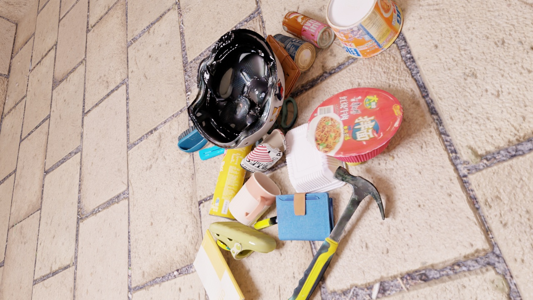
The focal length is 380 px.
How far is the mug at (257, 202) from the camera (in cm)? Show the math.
Opposite edges: (271, 178), (237, 220)
Real size ≈ 12.8 cm
Size in pixels = √((271 - 237)² + (220 - 178)²) = 54 px
Depth = focal length × real size / size in pixels = 380 × 12.8 / 54 = 90.1 cm
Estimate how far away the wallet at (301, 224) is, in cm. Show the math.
Opposite edges: (276, 216), (333, 216)
Real size ≈ 12.5 cm
Size in pixels = 333 - 276 = 57 px
Depth = focal length × real size / size in pixels = 380 × 12.5 / 57 = 83.3 cm
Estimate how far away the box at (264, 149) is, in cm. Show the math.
Opposite edges: (244, 169), (283, 133)
Real size ≈ 12.7 cm
Size in pixels = √((283 - 244)² + (169 - 133)²) = 53 px
Depth = focal length × real size / size in pixels = 380 × 12.7 / 53 = 91.1 cm
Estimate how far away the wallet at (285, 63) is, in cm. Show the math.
Opposite edges: (269, 34), (288, 96)
Real size ≈ 16.0 cm
Size in pixels = √((288 - 269)² + (96 - 34)²) = 65 px
Depth = focal length × real size / size in pixels = 380 × 16.0 / 65 = 93.5 cm
